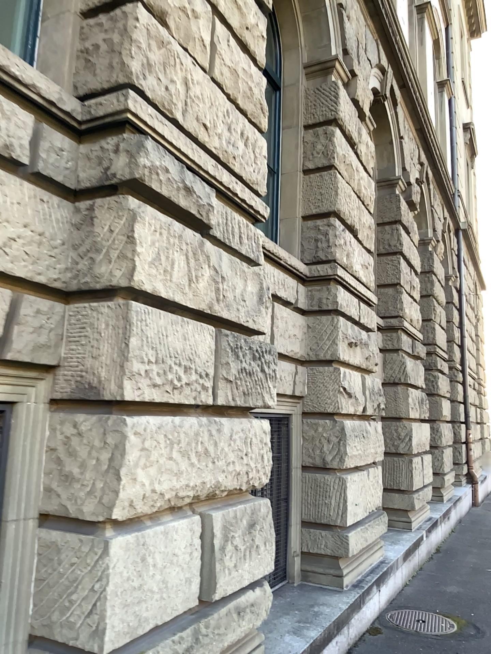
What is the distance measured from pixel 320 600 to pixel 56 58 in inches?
172

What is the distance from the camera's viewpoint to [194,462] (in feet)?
9.13

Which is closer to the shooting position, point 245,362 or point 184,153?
point 184,153

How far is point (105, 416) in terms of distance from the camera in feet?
7.83

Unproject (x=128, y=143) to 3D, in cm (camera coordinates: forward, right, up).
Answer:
(258, -55, 83)

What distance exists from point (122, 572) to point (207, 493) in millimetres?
748

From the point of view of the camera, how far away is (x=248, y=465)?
11.0 feet

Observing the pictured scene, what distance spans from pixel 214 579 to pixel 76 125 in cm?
244

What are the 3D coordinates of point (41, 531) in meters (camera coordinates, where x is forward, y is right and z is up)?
(2.37, -0.88, -0.92)

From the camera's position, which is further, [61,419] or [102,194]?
[102,194]

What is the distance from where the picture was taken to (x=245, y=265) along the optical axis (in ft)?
12.0

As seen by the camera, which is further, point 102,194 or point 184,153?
point 184,153

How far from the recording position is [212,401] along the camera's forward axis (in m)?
3.03

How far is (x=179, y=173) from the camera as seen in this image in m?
2.88

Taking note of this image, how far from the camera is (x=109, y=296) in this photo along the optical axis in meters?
2.57

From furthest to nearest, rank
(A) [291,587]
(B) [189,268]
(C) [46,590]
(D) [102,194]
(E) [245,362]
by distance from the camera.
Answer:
(A) [291,587] → (E) [245,362] → (B) [189,268] → (D) [102,194] → (C) [46,590]

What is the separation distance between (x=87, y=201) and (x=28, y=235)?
0.33m

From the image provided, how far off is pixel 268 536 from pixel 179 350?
4.91 feet

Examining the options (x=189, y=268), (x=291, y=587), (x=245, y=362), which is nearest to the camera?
(x=189, y=268)

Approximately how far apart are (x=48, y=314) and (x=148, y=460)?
0.80 metres

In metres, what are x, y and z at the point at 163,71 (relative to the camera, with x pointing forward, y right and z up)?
(2.94, -0.43, 1.34)

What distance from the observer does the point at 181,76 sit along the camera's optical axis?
3.09 m

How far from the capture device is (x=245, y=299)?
11.8 ft
